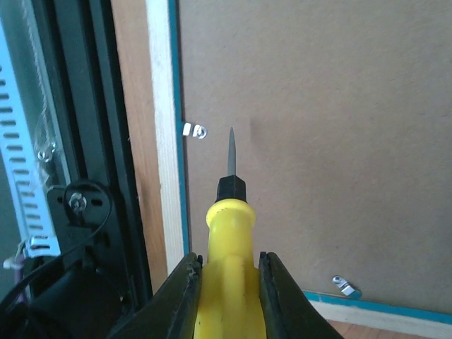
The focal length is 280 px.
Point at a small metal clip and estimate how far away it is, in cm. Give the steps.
Position in the image: (196, 131)
Edges: (183, 128), (206, 133)
Size in the image = √((206 - 183)² + (133 - 128)²) = 24 px
Real size ≈ 1.8 cm
Depth = focal length · real size / size in the image = 280 · 1.8 / 24 = 21.0 cm
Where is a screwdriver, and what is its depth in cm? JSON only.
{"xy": [229, 310], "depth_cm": 7.6}
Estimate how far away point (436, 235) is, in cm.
17.8
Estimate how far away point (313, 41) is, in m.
0.165
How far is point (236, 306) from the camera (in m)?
0.077
